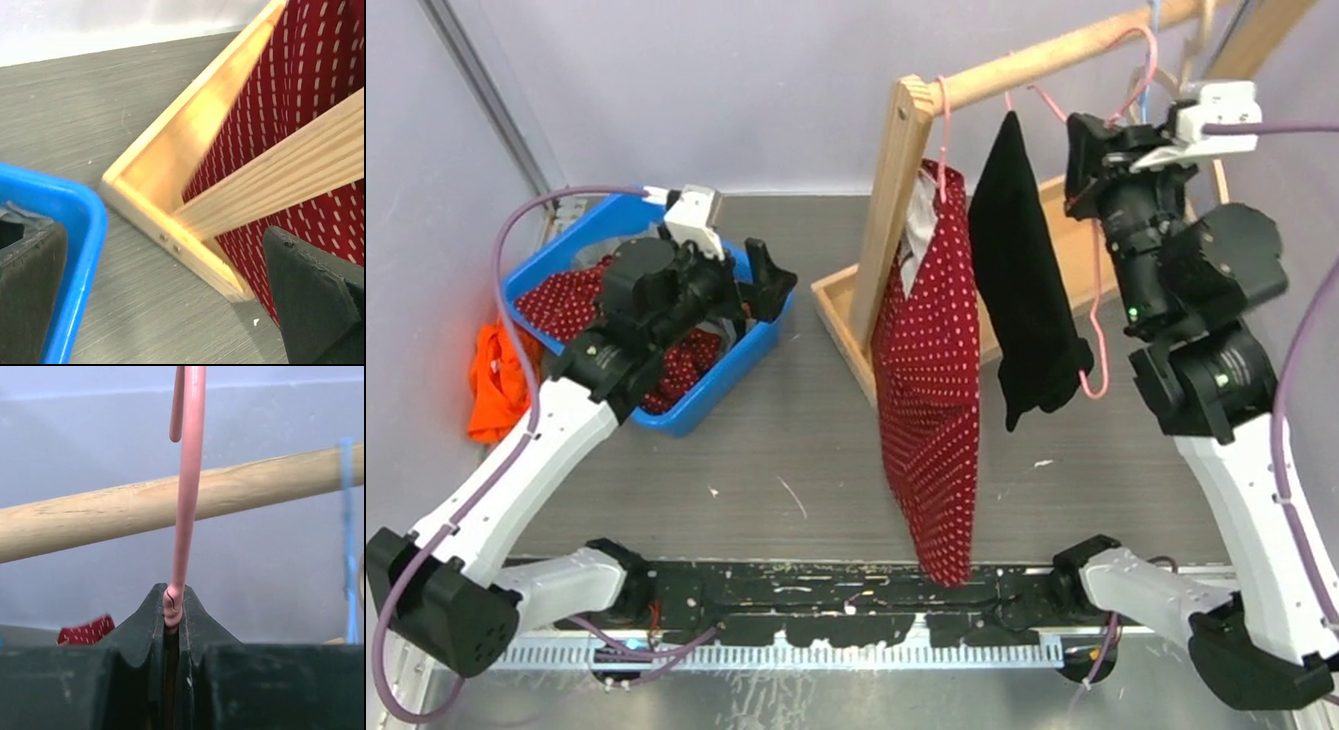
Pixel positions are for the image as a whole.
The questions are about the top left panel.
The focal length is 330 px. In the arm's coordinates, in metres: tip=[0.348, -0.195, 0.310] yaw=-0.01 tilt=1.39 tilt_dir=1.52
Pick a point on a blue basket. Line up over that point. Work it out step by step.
Blue basket: pixel (76, 201)
Going straight down, the gripper lands at: (110, 311)
Error right in the image ~ -0.050 m
Error up in the image ~ 0.083 m
Image right, in the arm's axes = (cos(yaw), sin(yaw)) = (cos(-0.01), sin(-0.01)) = (1.000, -0.010)
Image up, in the arm's axes = (-sin(yaw), cos(yaw)) = (0.010, 1.000)
Move = error right * image right + error up * image up = -0.050 * (1.000, -0.010) + 0.083 * (0.010, 1.000) = (-0.049, 0.084) m
Goal = tip + move = (0.348, -0.195) + (-0.049, 0.084) = (0.299, -0.111) m
Length of the move = sqrt((-0.049)**2 + 0.084**2) = 0.097 m
Lined up before the move (within 0.02 m)? 0.097 >= 0.02, so no
